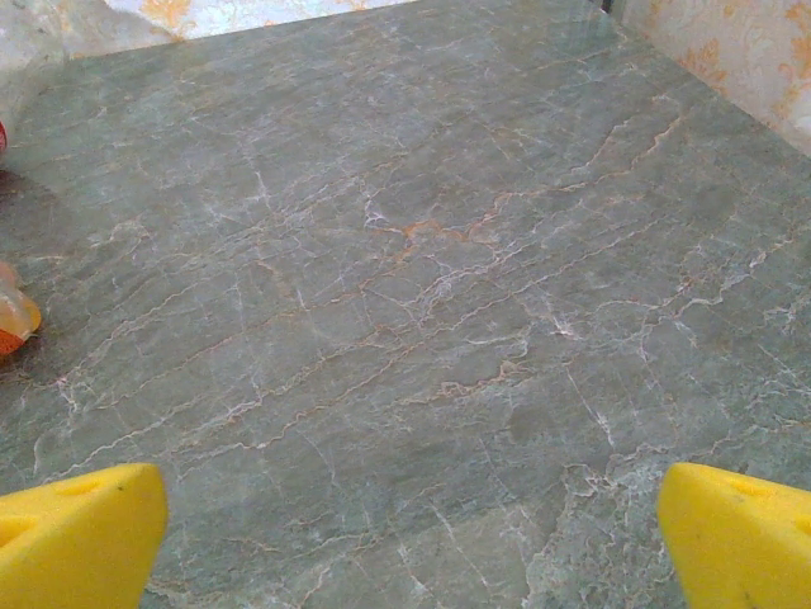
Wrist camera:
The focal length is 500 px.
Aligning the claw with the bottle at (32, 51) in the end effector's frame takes 27.5 cm to the left and 7.9 cm up.
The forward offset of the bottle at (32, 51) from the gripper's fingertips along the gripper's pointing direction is 33.1 cm.
